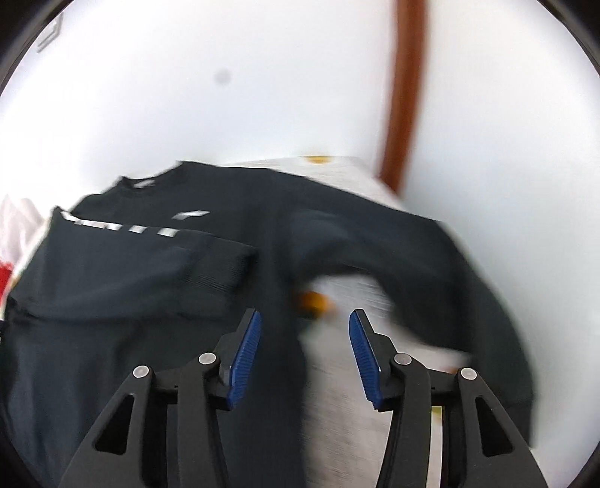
[request] point [115, 165] vs point [135, 345], which is further away
[reply] point [115, 165]
[request] Give the pixel coordinates of the sweatshirt. If it isn't there, say 'unknown'.
[reply] [131, 300]
[request] Do you have the brown wooden strip in sight? (yes/no)
[reply] Yes.
